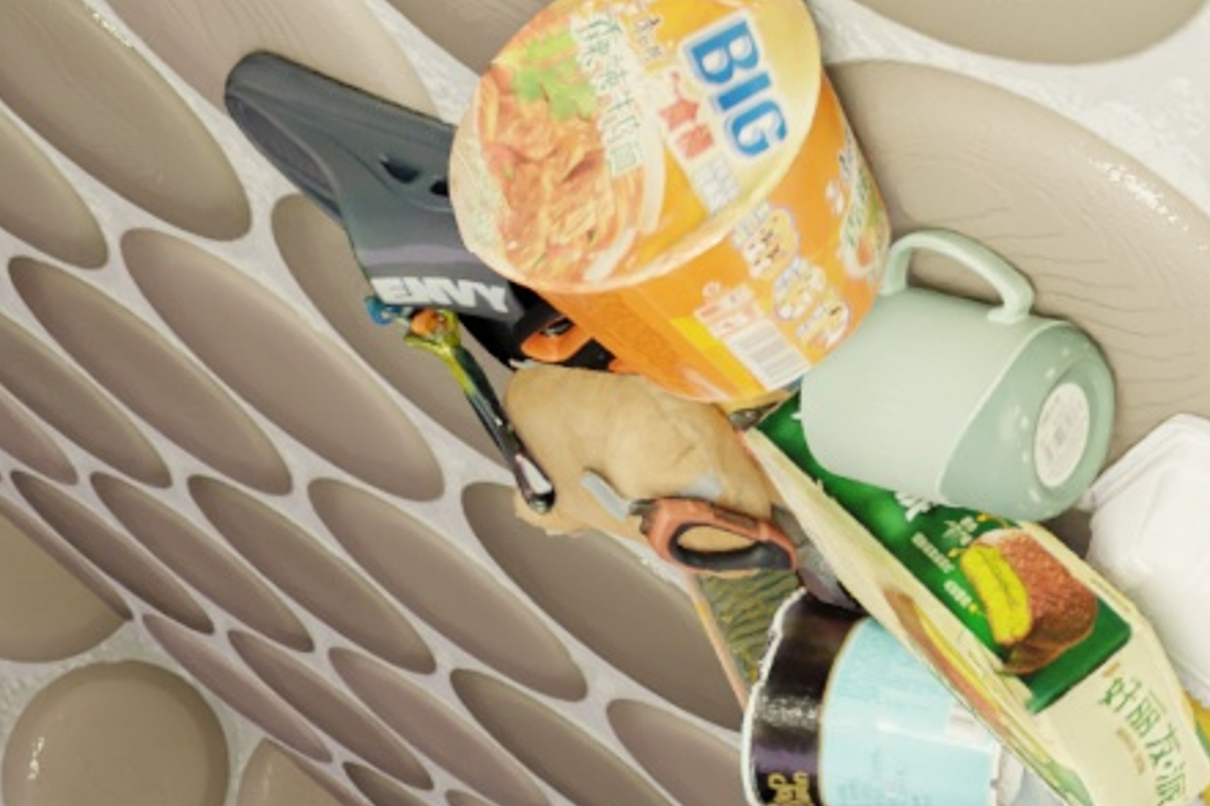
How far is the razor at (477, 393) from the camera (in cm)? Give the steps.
Opposite edges: (378, 298), (549, 510)
Actual size across the view: about 13.8 cm
Apparent size = sqrt((549 - 378)^2 + (510 - 298)^2) = 272 px
Focal length: about 2520 px
Distance from the camera = focal length * actual size / apparent size = 2520 * 13.8 / 272 = 127.9 cm
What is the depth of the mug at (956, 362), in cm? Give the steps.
Opposite edges: (855, 328), (1095, 482)
Actual size across the view: about 11.5 cm
Apparent size = sqrt((1095 - 855)^2 + (482 - 328)^2) = 285 px
Distance from the camera = focal length * actual size / apparent size = 2520 * 11.5 / 285 = 101.7 cm
